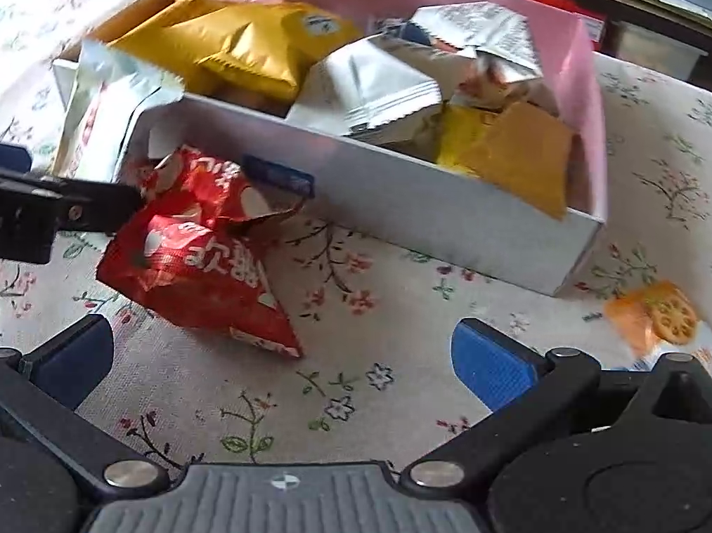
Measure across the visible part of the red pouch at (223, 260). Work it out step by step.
True span ≈ 5.5 cm
Endpoints: (189, 329), (260, 190)
Span in the image = √((260 − 189)² + (329 − 190)²) = 156 px
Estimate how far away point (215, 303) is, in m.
0.16
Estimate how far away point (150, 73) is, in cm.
20.3
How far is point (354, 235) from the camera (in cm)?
21.3
